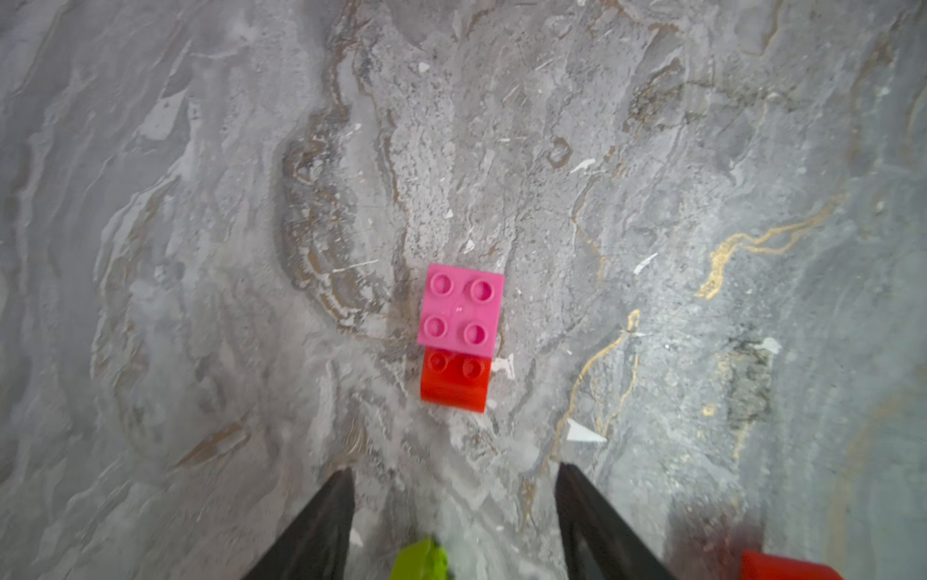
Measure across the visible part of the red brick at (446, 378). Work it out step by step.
Actual size ≈ 3.0 cm
Edges: (421, 374), (488, 386)
Size in pixels = √((488 - 421)² + (386 - 374)²) = 68 px
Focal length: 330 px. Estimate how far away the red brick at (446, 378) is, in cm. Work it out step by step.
Distance = focal length × actual size / size in pixels = 330 × 3.0 / 68 = 14.6 cm
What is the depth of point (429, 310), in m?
0.130
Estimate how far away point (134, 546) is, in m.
0.185
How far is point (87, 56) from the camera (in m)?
0.198
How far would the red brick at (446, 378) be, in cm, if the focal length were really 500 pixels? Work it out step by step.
Distance = focal length × actual size / size in pixels = 500 × 3.0 / 68 = 22.1 cm
